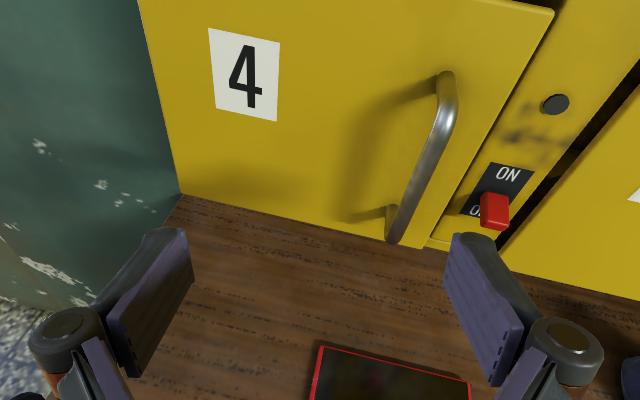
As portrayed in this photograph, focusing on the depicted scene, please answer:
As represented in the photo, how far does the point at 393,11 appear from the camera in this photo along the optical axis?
0.17 metres

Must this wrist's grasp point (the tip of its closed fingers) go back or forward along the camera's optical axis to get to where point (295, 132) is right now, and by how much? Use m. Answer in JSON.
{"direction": "forward", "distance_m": 0.095}

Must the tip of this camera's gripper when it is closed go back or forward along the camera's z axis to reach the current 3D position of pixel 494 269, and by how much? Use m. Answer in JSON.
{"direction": "back", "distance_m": 0.027}

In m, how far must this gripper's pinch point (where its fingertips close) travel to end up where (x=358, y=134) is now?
0.11

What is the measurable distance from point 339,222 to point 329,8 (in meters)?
0.16

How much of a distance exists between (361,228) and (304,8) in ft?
0.54

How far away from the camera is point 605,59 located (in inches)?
6.82

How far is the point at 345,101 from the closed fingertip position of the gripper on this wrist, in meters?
0.11

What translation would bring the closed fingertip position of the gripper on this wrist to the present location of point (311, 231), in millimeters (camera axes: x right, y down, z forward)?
(-10, 18, 305)

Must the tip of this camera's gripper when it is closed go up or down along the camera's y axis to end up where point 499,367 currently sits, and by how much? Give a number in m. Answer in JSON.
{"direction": "down", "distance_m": 0.024}

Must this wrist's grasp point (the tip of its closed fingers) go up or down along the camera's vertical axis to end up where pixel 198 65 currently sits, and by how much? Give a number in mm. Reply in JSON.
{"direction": "up", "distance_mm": 100}

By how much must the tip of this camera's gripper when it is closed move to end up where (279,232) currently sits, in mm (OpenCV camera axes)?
(-48, 18, 297)

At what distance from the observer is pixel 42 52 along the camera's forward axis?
0.35 m

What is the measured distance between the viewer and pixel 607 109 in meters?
0.37

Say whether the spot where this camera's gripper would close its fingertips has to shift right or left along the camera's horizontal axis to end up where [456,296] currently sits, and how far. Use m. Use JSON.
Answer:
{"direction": "right", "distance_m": 0.049}

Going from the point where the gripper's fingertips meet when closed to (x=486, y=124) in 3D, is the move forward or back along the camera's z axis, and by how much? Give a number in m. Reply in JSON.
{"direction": "forward", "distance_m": 0.065}

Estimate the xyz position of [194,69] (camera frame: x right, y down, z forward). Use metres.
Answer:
(-0.075, -0.078, 0.212)

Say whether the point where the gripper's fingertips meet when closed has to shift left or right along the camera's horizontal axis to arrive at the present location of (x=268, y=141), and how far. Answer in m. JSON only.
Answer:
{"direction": "left", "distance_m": 0.034}

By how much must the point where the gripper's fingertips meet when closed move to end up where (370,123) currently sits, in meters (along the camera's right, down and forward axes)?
(0.031, -0.067, 0.080)

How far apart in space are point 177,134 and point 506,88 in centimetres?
20.8
